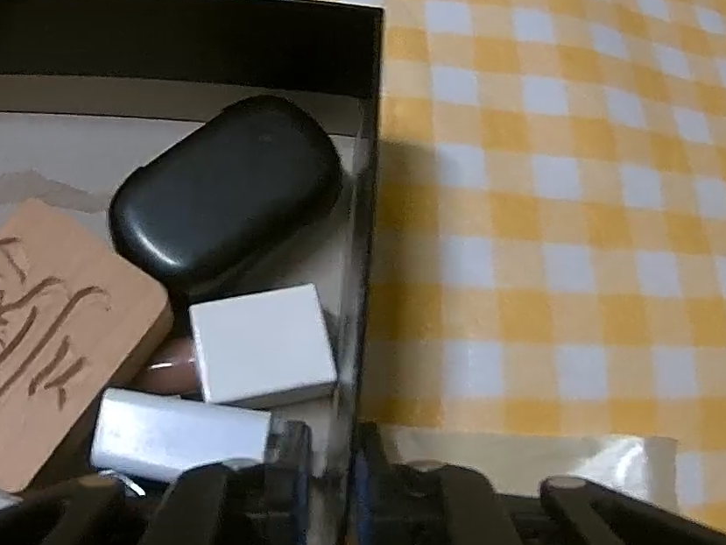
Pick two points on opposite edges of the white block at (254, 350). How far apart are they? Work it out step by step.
Real size ≈ 3.9 cm
Edges: (196, 361), (329, 338)
Size in the image = √((329 − 196)² + (361 − 338)²) = 135 px
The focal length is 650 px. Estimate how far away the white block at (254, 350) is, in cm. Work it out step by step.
Distance from the camera = focal length × real size ÷ size in the image = 650 × 3.9 ÷ 135 = 18.8 cm
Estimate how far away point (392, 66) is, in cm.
25.9
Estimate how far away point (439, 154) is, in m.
0.244
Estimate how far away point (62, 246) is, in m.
0.183
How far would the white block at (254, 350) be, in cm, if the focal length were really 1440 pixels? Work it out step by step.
Distance from the camera = focal length × real size ÷ size in the image = 1440 × 3.9 ÷ 135 = 41.6 cm
